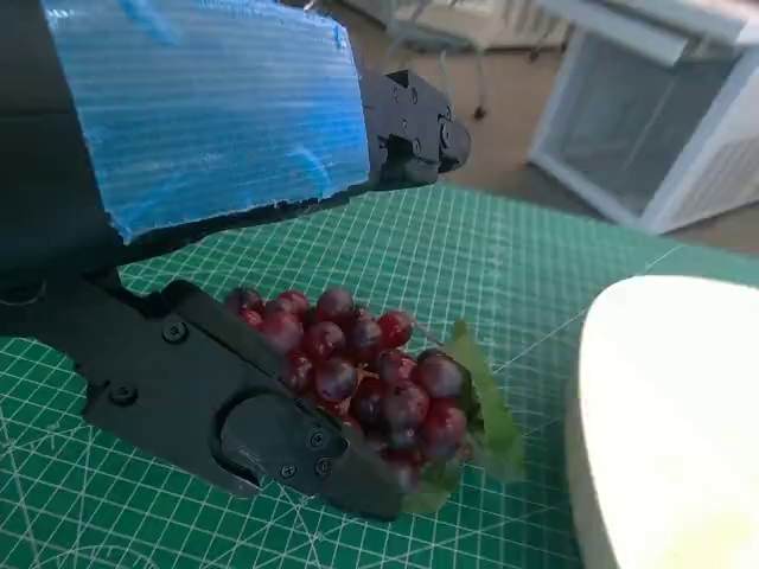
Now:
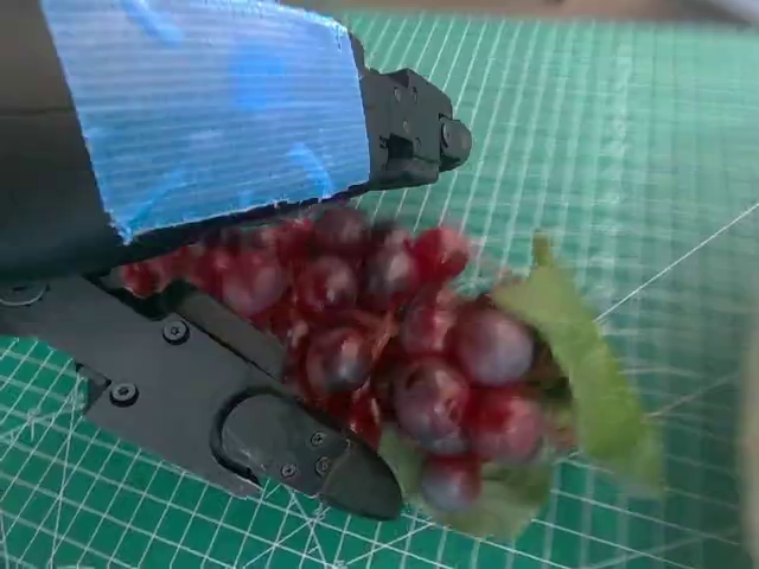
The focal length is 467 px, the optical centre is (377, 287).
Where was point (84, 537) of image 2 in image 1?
[107, 524]
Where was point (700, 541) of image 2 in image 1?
[545, 511]
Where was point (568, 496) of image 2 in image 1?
[469, 486]
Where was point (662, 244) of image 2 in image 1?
[522, 335]
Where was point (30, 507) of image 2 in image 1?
[53, 503]
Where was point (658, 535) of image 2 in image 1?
[523, 508]
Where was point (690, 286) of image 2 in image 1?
[538, 362]
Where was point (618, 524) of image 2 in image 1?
[500, 502]
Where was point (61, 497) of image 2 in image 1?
[83, 494]
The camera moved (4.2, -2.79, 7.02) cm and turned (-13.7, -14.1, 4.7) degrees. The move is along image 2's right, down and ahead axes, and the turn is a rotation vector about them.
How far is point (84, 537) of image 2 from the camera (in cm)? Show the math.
Match in image 1: (107, 524)
Lens distortion: small
Corrected for the turn = (107, 524) rotated by (13.7, 14.1, -4.7) degrees = (271, 395)
Shift in x = 271 - 84 = 187 px
Pixels from centre = 271 - 377 = -106 px
Depth = (focal length * move right - pixels from centre * move ahead) / shift = (467 * 4.2 - (-106) * 7.02) / 187 = (1961.4 - (-744.12)) / 187 = 2705.52 / 187 = 14.5 cm
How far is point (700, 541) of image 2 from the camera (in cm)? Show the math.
Match in image 1: (545, 511)
Lens distortion: small
Corrected for the turn = (545, 511) rotated by (13.7, 14.1, -4.7) degrees = (685, 385)
Shift in y = 385 - 541 = -156 px
Pixels from centre = 385 - 287 = 98 px
Depth = (focal length * move down - pixels from centre * move ahead) / shift = (467 * (-2.79) - 98 * 7.02) / (-156) = (-1302.93 - 687.96) / (-156) = -1990.89 / (-156) = 12.8 cm
